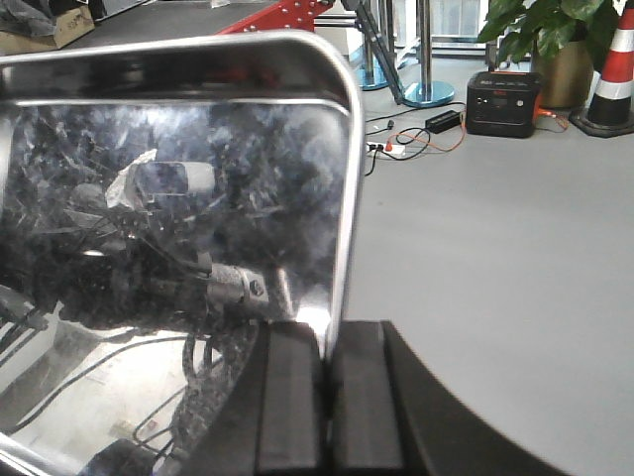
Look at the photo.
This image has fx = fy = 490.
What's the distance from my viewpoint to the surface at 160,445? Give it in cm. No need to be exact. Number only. 18
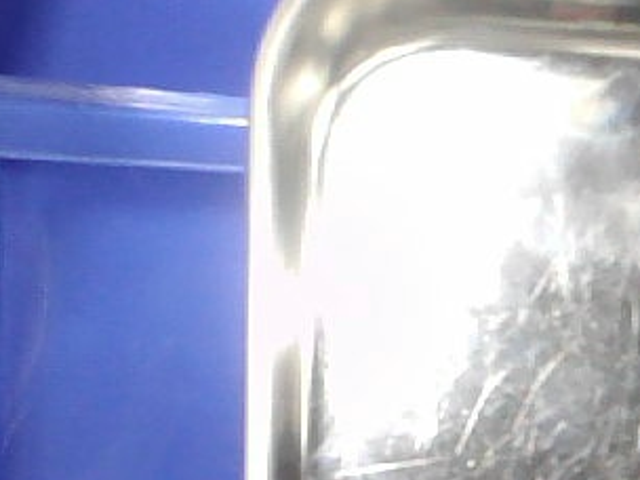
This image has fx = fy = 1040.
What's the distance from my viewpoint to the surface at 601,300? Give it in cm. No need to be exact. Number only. 17
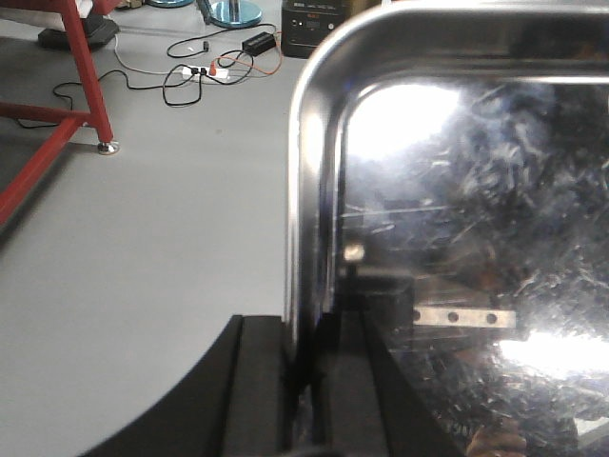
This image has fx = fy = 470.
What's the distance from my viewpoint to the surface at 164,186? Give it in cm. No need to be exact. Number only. 178
